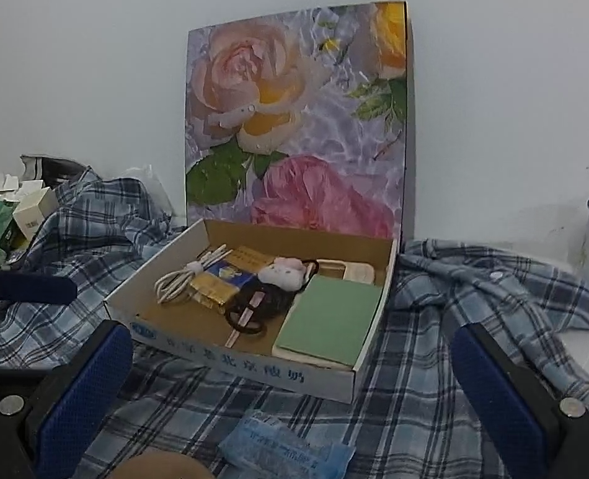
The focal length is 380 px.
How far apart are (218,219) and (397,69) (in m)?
0.268

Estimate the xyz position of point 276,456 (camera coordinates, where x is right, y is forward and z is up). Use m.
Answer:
(-0.010, 0.197, -0.127)

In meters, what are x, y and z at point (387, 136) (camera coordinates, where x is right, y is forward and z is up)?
(0.098, 0.380, 0.106)

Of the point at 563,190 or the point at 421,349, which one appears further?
the point at 563,190

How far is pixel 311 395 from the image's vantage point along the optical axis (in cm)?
26.7

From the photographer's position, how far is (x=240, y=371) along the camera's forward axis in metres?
0.283

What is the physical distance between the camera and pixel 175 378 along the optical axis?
28.9cm

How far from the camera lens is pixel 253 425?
21.8 centimetres

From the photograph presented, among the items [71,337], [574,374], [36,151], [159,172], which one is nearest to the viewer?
[574,374]

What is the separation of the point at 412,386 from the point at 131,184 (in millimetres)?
479

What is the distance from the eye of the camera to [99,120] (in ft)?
1.950

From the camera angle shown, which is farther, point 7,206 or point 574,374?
point 7,206

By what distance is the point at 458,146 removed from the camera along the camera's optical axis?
411mm

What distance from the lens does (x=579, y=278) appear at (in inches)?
11.64

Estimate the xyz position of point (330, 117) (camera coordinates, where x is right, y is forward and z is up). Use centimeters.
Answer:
(3.9, 40.1, 13.3)

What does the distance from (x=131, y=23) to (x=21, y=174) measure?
41.7 cm

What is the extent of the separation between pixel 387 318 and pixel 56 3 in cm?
78.2

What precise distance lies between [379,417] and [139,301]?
10.02 inches

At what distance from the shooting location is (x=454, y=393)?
24.1 centimetres

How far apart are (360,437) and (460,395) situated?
3.00 inches

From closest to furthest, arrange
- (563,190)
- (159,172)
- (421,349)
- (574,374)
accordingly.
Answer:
(574,374) → (421,349) → (563,190) → (159,172)

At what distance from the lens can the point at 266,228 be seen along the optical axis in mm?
431
